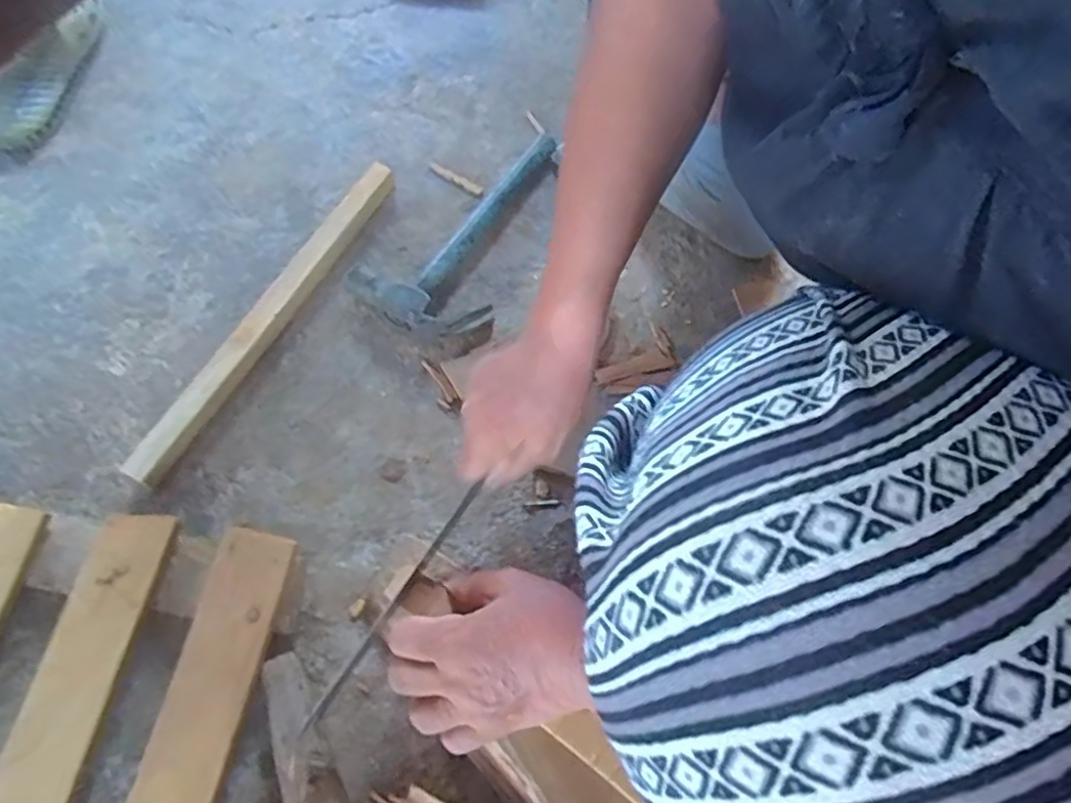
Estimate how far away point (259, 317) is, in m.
0.519
